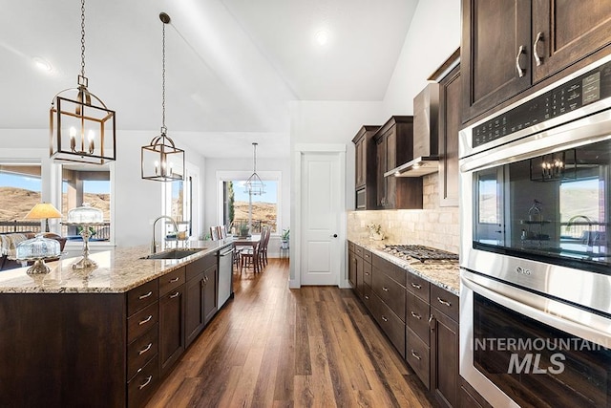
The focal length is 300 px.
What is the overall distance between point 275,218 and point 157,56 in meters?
5.47

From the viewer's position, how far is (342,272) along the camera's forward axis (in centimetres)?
516

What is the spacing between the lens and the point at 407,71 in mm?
4051

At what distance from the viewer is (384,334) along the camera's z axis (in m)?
3.21

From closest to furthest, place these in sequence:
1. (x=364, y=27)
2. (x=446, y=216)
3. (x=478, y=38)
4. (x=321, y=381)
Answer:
(x=478, y=38) < (x=321, y=381) < (x=446, y=216) < (x=364, y=27)

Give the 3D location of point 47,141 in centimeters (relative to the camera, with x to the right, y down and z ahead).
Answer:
(-541, -130, 621)

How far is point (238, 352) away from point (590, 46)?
309 centimetres

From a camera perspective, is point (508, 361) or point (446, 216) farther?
point (446, 216)

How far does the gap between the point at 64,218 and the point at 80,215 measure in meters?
5.26

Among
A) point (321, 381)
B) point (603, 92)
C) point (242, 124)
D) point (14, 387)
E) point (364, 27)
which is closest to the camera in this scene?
point (603, 92)

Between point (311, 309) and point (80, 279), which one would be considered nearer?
point (80, 279)

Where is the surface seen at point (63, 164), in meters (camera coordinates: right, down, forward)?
(-5.06, -0.82, 6.18)

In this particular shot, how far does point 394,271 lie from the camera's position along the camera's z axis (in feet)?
8.83

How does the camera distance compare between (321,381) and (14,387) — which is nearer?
(14,387)

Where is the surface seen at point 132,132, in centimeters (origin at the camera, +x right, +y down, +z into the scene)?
(-359, -148, 612)

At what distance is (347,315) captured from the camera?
3.81m

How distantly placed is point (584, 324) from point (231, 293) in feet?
14.0

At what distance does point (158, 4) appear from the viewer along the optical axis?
3.81 metres

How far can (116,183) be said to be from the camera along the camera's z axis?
6.14 metres

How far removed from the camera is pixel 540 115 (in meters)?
1.02

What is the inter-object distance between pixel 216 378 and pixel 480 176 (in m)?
2.38

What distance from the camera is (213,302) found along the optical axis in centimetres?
357

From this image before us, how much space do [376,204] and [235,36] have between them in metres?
3.09
